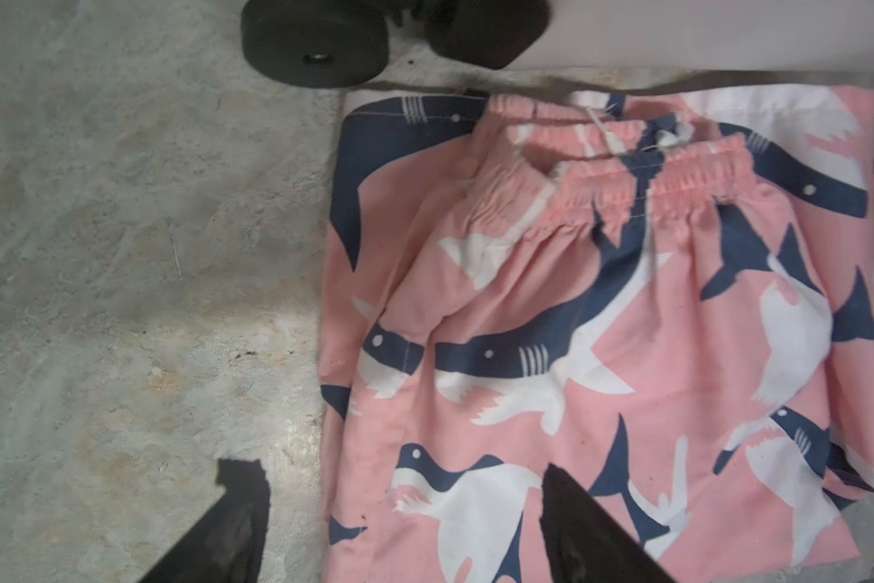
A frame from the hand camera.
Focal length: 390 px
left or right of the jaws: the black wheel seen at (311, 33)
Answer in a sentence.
With respect to the fingers, the black wheel seen at (311, 33) is located on the left.

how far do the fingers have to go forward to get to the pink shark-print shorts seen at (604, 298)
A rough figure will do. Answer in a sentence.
The pink shark-print shorts seen at (604, 298) lie ahead of the gripper tips, along the gripper axis, by 79 mm.

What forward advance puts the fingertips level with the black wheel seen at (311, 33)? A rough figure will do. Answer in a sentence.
Moving straight along its axis, the tool tip reaches the level of the black wheel seen at (311, 33) after 97 mm.

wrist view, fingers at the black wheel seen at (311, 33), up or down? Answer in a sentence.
Aiming the end effector at the black wheel seen at (311, 33) requires, in the camera image, a move up.

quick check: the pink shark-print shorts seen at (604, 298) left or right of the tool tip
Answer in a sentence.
With the gripper as reference, the pink shark-print shorts seen at (604, 298) sit to the right.

